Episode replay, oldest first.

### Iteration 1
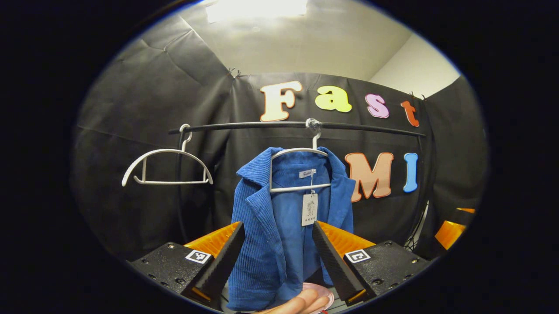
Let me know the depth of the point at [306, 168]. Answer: 31.7 cm from the camera.
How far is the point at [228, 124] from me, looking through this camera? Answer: About 33.7 cm.
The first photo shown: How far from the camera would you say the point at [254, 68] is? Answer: It's 175.1 cm away.

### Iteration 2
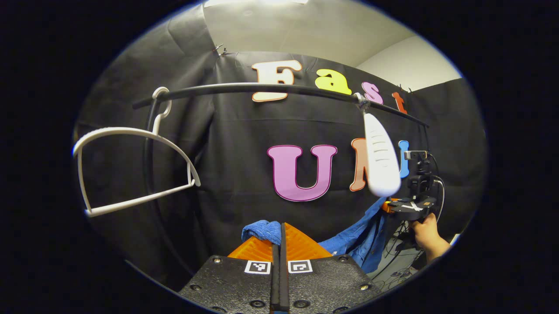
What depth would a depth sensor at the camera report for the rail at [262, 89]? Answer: 18.2 cm or so.
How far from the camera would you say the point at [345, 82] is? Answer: Approximately 66.0 cm.
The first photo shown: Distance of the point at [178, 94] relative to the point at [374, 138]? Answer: approx 102.6 cm
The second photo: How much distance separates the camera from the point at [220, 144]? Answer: 56.1 cm or so.

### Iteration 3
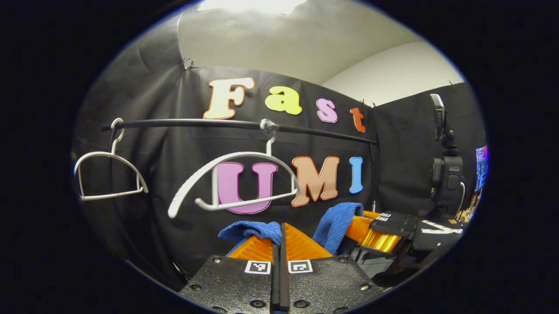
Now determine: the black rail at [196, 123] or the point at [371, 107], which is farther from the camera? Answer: That's the point at [371, 107].

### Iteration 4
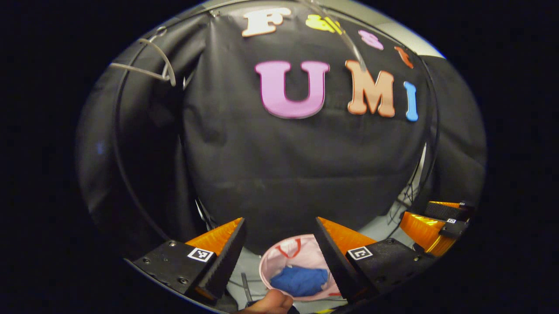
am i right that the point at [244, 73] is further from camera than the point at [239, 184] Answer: no
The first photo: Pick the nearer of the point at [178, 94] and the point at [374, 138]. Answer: Looks like the point at [178, 94].
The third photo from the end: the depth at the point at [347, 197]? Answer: Somewhere near 63.7 cm.
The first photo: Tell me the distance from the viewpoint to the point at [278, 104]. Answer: About 77.2 cm from the camera.
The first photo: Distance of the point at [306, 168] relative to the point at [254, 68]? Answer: Just about 222.1 cm.
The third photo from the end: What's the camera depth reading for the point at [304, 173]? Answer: Depth: 62.8 cm.
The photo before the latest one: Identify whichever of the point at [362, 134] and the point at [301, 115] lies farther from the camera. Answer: The point at [362, 134], I'd say.
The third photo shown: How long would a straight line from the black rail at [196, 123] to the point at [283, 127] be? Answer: I'd say 19.0 cm.
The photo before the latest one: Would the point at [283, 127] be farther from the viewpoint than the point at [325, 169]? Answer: no
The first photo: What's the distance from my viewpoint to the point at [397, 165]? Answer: Somewhere near 62.9 cm.
